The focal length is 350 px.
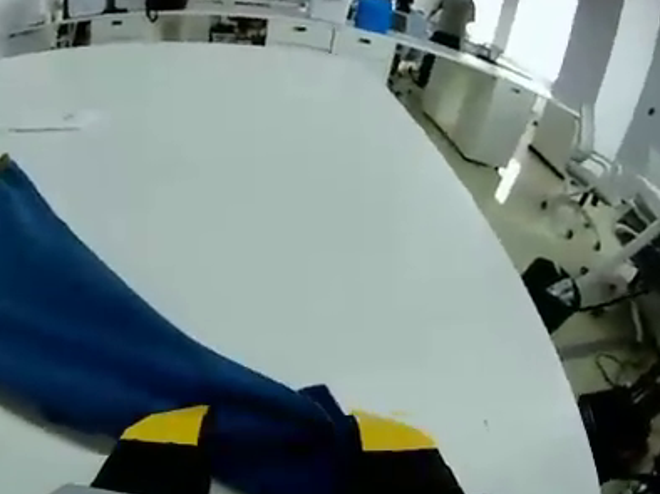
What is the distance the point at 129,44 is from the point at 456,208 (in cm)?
89.8

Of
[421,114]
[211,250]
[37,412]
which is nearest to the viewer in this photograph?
[37,412]

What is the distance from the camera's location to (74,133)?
314mm

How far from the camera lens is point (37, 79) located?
45.7 cm

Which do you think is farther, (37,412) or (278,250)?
(278,250)

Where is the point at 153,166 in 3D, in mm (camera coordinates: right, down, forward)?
(-158, -74, 286)

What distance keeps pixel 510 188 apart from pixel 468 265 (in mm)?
2611

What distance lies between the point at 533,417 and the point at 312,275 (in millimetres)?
174

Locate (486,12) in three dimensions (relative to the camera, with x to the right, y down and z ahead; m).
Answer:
(2.666, -3.652, 4.353)

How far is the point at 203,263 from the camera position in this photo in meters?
0.215

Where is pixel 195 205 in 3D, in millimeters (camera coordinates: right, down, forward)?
(-103, -33, 257)

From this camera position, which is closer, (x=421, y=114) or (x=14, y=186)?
(x=14, y=186)

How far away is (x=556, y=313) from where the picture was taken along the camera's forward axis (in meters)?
1.096

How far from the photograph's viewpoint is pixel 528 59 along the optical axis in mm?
3878

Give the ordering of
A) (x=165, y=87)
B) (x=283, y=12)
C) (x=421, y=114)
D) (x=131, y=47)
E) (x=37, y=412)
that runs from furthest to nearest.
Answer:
(x=421, y=114) > (x=283, y=12) > (x=131, y=47) > (x=165, y=87) > (x=37, y=412)

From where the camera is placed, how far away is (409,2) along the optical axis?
10.035 feet

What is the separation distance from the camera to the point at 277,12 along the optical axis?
201.3cm

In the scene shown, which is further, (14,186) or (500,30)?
(500,30)

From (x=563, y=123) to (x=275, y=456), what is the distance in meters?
3.101

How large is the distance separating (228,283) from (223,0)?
5.025 metres

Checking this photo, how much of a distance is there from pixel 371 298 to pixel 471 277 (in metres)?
0.096

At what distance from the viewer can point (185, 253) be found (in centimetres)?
21.6

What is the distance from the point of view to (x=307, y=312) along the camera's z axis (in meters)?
0.205
